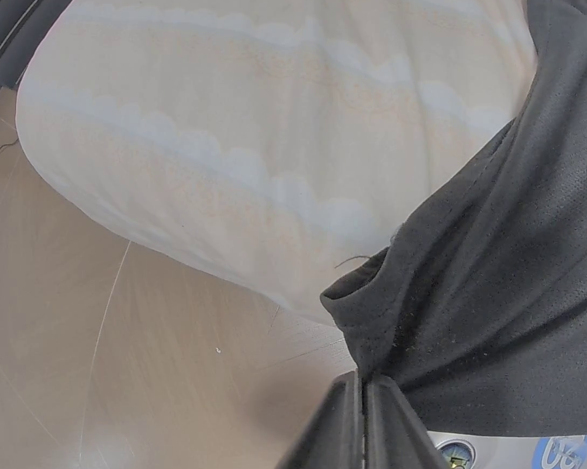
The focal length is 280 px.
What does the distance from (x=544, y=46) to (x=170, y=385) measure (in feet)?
2.526

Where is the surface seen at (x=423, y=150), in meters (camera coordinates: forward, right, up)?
(0.110, 0.055, 0.037)

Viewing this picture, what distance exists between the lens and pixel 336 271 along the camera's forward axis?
11.9 cm

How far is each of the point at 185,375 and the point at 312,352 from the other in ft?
0.947

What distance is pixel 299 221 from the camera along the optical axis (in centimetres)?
12.1

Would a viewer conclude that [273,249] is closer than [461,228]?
No

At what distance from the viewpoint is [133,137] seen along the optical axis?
14.3 cm

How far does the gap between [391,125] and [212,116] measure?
0.086 m

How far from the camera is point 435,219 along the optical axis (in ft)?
0.323

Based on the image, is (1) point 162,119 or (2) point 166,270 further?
(2) point 166,270

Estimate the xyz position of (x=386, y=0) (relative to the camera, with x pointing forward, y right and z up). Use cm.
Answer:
(12.7, 4.6, 13.7)

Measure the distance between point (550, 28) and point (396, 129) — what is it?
0.122 meters

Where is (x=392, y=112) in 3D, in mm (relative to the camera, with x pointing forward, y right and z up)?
(115, 43, 56)

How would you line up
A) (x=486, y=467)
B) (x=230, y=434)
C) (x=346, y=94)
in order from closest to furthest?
(x=346, y=94) → (x=486, y=467) → (x=230, y=434)

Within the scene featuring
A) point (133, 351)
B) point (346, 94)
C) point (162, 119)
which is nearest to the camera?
point (346, 94)

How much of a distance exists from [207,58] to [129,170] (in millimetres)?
73

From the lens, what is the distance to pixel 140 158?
142 millimetres

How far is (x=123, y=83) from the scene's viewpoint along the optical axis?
0.494ft

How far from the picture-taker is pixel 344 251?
0.116 m

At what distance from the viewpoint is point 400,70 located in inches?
4.62

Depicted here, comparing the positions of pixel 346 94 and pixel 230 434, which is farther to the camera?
pixel 230 434

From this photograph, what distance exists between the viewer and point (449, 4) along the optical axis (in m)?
0.120

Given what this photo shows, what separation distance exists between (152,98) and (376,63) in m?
0.121
